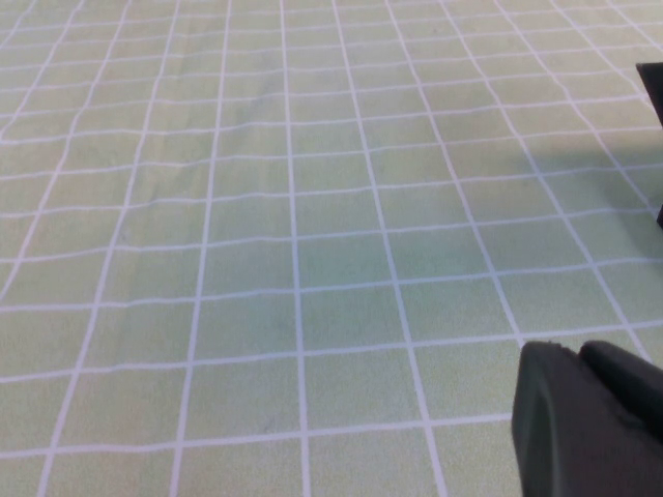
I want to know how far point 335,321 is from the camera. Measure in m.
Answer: Its depth is about 0.294m.
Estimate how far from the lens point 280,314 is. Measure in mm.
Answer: 298mm, roughly.
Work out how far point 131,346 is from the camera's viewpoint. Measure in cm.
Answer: 28.6cm from the camera.
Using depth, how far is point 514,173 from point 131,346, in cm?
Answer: My estimate is 23.8cm.
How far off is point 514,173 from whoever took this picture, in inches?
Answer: Around 14.8in.
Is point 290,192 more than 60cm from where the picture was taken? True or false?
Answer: False
